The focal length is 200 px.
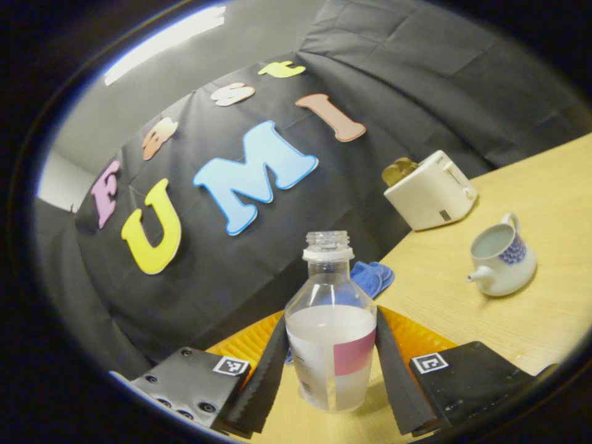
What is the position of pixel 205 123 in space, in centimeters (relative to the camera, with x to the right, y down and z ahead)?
(-39.9, -46.2, 67.1)

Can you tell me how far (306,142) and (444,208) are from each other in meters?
0.49

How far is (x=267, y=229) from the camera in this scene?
1.904 feet

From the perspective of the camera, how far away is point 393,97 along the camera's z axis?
588mm

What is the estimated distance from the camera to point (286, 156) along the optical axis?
1.991 ft

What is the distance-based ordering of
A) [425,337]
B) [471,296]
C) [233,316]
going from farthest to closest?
1. [233,316]
2. [471,296]
3. [425,337]

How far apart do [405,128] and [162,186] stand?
985 millimetres

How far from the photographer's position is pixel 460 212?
32.1 cm

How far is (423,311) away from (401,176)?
0.36 metres

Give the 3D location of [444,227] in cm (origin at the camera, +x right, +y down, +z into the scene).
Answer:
(38.1, 1.6, 40.5)

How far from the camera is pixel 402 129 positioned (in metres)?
0.61

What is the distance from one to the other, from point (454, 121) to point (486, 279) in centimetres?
66.1

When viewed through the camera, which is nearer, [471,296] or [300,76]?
[471,296]

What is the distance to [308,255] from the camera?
0.384 ft

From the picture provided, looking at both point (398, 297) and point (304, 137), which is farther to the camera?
point (304, 137)

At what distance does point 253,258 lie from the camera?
22.48 inches

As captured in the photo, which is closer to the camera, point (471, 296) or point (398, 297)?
point (471, 296)

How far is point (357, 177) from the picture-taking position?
59.5 centimetres

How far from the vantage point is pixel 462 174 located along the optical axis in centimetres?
31.6

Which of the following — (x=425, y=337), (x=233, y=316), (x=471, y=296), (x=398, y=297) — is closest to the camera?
(x=425, y=337)

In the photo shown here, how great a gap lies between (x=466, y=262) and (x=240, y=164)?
676 mm

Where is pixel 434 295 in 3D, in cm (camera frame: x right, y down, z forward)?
(22.2, 14.0, 24.2)

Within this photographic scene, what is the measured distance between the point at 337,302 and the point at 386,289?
0.37 m
